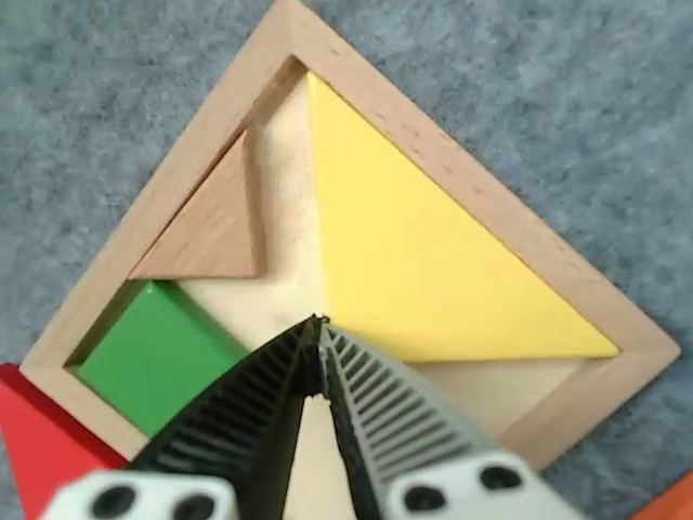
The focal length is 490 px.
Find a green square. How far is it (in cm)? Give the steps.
Position in the image: (165, 351)
Edges: (116, 408), (203, 311)
Apparent size = √((203 - 116)² + (408 - 311)²) = 130 px
Physical size ≈ 3.8 cm
Distance = focal length · physical size / apparent size = 490 · 3.8 / 130 = 14.3 cm
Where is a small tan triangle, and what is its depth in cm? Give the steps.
Position in the image: (212, 238)
Edges: (186, 202), (264, 265)
Apparent size = √((264 - 186)² + (265 - 202)²) = 100 px
Physical size ≈ 2.5 cm
Distance = focal length · physical size / apparent size = 490 · 2.5 / 100 = 12.2 cm
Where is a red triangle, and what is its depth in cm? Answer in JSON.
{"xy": [51, 450], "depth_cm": 14.1}
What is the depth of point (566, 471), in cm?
13.5
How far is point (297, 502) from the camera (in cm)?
14.4
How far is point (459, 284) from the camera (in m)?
0.117
